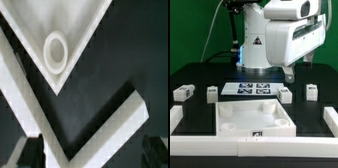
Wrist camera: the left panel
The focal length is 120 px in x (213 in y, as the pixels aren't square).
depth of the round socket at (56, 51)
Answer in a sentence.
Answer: The depth of the round socket at (56, 51) is 19 cm.
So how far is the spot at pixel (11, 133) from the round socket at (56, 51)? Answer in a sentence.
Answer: A straight line from the spot at pixel (11, 133) to the round socket at (56, 51) would be 12 cm long.
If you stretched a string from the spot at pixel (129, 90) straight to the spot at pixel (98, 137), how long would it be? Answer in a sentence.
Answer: A string stretched from the spot at pixel (129, 90) to the spot at pixel (98, 137) would measure 7 cm.
